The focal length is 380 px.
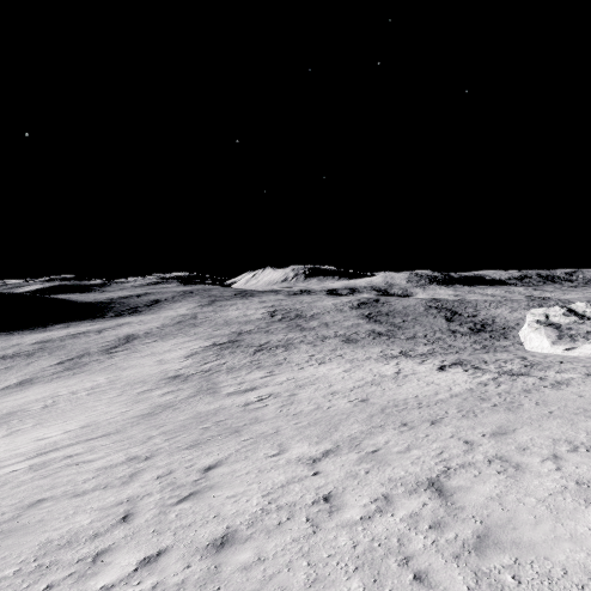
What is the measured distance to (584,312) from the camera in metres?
45.3

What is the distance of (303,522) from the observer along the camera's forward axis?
22.7 ft

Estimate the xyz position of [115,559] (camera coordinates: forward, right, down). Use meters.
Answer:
(6.44, -2.97, 4.35)

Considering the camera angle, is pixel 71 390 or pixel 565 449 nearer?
pixel 565 449

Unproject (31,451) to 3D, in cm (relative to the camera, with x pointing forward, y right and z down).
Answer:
(1567, -1073, 637)

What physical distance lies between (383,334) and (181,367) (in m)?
30.0

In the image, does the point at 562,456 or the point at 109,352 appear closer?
the point at 562,456

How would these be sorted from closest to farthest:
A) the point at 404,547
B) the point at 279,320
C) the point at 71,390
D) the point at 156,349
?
the point at 404,547 < the point at 71,390 < the point at 156,349 < the point at 279,320

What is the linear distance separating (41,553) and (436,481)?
750cm

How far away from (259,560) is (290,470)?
362 centimetres

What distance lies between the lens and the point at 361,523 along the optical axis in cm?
666

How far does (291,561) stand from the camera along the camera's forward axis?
579cm

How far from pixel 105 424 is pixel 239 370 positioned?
16511 mm

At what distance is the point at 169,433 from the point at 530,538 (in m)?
12.6

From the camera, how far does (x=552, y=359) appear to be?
2869 centimetres

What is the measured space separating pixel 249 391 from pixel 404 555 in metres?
18.5

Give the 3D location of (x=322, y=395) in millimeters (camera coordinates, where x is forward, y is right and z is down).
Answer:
(19662, 1350, 5091)

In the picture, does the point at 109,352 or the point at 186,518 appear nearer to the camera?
the point at 186,518

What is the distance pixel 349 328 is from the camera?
63.3 m

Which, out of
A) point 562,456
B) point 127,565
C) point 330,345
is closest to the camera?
point 127,565

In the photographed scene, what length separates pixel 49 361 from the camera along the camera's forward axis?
53.5 m

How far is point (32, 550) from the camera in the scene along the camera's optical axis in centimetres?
706

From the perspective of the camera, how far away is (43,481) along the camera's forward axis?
1098 centimetres
